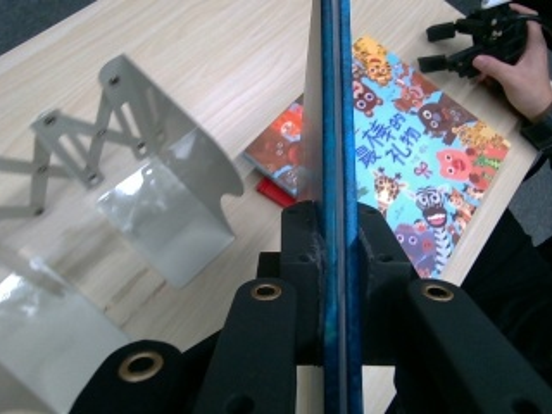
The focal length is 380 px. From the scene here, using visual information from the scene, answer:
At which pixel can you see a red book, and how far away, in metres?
[278,137], 0.437 metres

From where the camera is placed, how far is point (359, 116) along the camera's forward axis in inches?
18.43

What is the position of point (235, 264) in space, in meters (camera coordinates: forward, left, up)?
(0.416, 0.044, -0.064)

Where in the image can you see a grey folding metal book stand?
(163, 188)

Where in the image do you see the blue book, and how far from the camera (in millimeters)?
(332, 104), 95 millimeters

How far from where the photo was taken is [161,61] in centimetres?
49.4

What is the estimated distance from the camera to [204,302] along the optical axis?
0.40 metres

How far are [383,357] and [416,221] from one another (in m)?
0.37

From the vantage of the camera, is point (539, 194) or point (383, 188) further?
point (539, 194)

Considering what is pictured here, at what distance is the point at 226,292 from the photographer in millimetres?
404

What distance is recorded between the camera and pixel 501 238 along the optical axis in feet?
1.92

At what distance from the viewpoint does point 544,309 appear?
1.601ft

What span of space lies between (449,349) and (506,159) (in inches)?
22.24

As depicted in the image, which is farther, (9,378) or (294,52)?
(294,52)

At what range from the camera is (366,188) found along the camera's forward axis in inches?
16.97

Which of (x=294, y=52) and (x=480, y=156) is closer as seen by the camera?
(x=480, y=156)

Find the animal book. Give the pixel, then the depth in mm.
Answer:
[421, 156], 462 mm

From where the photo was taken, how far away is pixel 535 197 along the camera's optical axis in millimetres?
1360

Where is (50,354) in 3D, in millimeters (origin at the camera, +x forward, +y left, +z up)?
(362, 212, -139)

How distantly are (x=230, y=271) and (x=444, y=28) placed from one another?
0.48m

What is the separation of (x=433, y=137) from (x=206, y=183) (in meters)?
0.30
